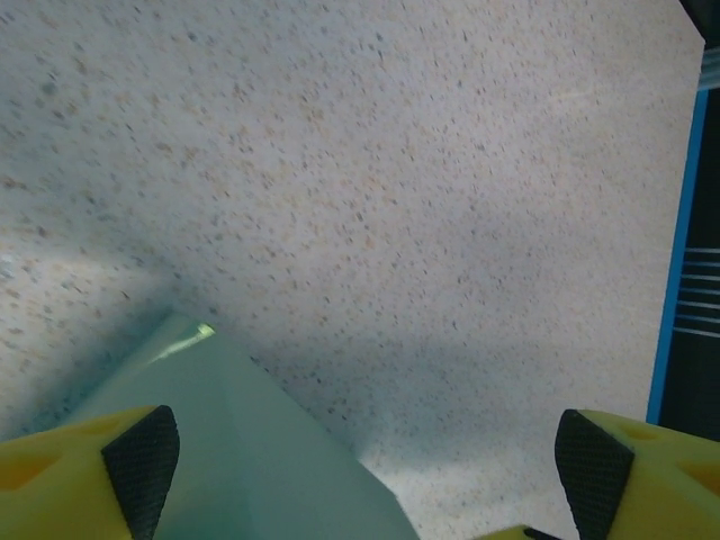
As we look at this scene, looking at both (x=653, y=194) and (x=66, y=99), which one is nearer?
(x=66, y=99)

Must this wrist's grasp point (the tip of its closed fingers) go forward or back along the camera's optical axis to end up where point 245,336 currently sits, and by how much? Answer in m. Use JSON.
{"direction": "forward", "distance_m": 0.127}

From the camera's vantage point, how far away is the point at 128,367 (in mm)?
186

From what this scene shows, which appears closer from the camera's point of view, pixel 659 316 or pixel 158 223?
pixel 158 223

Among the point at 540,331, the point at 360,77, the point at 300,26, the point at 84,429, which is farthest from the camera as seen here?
the point at 540,331

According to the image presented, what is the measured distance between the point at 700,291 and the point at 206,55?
25.97 inches

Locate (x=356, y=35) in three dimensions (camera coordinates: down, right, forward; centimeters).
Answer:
(-13.1, -0.2, 24.4)

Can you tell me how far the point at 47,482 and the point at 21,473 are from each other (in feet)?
0.042

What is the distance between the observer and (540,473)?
40.0 centimetres

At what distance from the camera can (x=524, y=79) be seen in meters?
0.340

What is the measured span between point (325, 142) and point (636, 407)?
1.664 feet

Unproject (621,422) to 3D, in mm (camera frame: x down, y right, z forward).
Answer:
(29, 49, 82)

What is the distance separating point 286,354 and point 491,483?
22.8 centimetres

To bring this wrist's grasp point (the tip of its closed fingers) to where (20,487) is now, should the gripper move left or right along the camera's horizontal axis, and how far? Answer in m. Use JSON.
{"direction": "left", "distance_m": 0.050}

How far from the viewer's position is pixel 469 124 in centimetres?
30.6

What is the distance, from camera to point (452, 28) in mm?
290

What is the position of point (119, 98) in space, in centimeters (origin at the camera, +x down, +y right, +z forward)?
(-7.0, -9.9, 17.9)

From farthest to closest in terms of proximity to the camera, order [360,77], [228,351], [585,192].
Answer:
[585,192] → [360,77] → [228,351]

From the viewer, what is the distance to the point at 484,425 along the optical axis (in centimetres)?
34.4

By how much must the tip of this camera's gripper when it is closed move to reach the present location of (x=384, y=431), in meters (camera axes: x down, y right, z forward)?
(0.070, 0.014, 0.187)

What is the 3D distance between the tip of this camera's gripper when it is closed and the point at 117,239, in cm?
14.4

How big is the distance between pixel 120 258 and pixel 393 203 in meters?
0.153

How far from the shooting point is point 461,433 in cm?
32.7

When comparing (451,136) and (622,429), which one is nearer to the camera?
(622,429)

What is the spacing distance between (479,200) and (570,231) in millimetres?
134

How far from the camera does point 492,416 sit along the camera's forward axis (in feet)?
1.144

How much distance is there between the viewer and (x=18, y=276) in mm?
163
